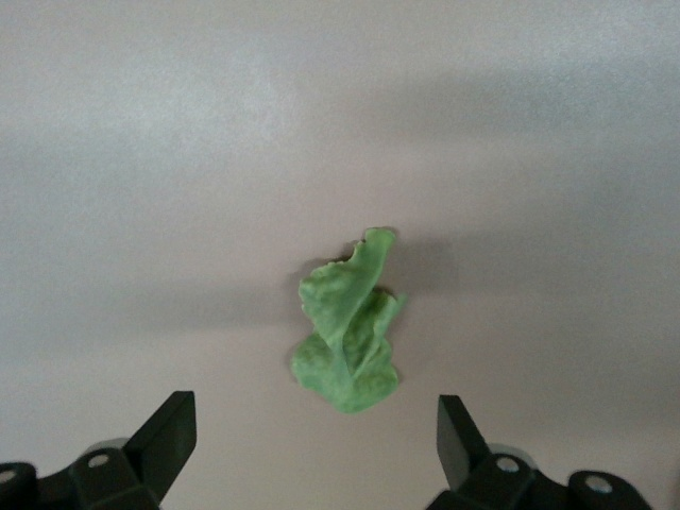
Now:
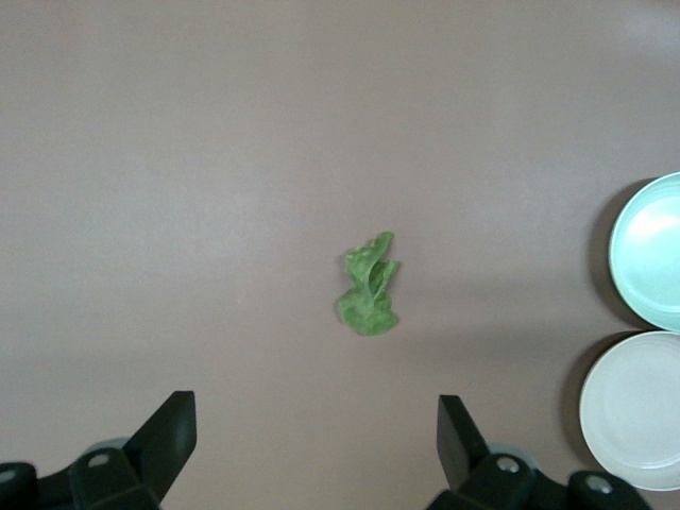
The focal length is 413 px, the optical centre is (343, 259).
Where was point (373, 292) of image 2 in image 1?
[353, 364]
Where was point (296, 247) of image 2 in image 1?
[206, 262]
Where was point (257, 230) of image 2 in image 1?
[124, 233]
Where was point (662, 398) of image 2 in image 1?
out of view
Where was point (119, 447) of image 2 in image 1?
on the gripper
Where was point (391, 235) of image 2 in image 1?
[392, 236]
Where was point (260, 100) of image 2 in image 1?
out of view
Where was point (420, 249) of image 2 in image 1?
[448, 258]
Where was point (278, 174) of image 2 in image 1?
[143, 116]
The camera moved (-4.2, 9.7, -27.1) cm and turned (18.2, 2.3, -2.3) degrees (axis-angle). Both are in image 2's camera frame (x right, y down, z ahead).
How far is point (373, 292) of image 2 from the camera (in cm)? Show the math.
In image 1: (353, 364)
Lens distortion: small
Corrected for the turn = (353, 364) rotated by (-18.2, -2.3, 2.3) degrees = (329, 522)
Disparity in y = 522 − 292 = 230 px
Pixels from centre = 522 − 259 = 263 px
Depth = (focal length × move down − pixels from centre × move ahead) / disparity = (413 × 9.7 − 263 × (-27.1)) / 230 = (4006.1 − (-7127.3)) / 230 = 11133.4 / 230 = 48.4 cm
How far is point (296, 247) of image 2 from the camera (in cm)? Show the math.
In image 1: (206, 262)
Lens distortion: small
Corrected for the turn = (206, 262) rotated by (-18.2, -2.3, 2.3) degrees = (177, 393)
Disparity in y = 393 − 247 = 146 px
Pixels from centre = 393 − 259 = 134 px
Depth = (focal length × move down − pixels from centre × move ahead) / disparity = (413 × 9.7 − 134 × (-27.1)) / 146 = (4006.1 − (-3631.4)) / 146 = 7637.5 / 146 = 52.3 cm
